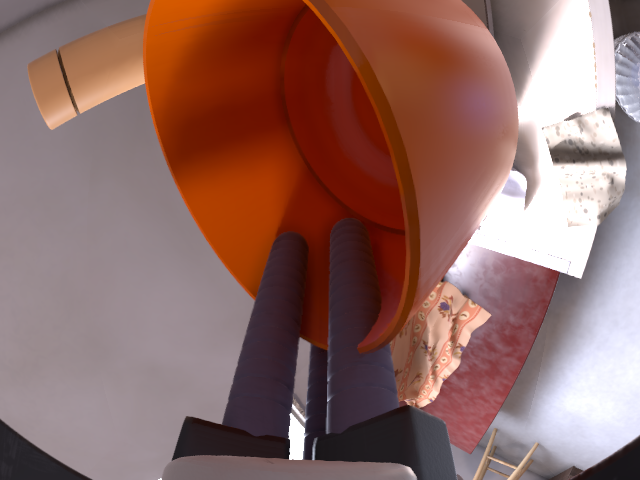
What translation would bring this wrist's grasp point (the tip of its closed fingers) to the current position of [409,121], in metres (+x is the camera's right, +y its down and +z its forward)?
(0.008, -0.017, -0.111)

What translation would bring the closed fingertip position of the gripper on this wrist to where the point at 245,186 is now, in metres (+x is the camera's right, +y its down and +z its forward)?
(-0.037, -0.029, -0.008)

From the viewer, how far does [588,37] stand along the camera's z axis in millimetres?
181

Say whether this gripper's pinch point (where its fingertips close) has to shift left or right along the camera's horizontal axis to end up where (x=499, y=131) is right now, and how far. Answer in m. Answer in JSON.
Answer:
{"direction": "right", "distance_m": 0.036}

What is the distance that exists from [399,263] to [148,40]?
0.380 ft

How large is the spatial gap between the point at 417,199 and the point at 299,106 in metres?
0.128

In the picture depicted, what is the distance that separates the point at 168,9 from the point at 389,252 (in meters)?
0.117

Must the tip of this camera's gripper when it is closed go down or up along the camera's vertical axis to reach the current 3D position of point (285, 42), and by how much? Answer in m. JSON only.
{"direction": "up", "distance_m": 0.092}

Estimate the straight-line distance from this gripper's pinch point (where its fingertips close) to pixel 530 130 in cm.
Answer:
36.1

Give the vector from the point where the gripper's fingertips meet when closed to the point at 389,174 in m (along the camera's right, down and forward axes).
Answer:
(0.033, -0.037, 0.005)

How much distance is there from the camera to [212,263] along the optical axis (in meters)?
0.687

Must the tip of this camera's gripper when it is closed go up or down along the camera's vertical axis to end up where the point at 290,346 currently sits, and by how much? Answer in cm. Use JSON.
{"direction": "down", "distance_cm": 2.7}

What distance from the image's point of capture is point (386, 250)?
12.1 centimetres

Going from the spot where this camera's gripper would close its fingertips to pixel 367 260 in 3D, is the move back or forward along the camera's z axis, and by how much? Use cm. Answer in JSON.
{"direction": "back", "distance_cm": 4.0}

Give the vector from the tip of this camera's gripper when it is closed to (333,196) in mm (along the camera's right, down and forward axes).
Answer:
(5, -26, 8)

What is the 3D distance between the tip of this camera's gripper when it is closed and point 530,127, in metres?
0.361

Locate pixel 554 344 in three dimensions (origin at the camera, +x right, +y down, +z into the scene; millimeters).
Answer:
(889, 396, 831)

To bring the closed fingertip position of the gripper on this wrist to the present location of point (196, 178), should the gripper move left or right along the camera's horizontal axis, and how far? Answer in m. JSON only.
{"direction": "left", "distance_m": 0.056}

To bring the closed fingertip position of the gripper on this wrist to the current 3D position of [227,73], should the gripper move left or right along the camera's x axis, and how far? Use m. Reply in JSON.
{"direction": "left", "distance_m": 0.041}

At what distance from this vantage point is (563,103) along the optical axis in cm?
25.4
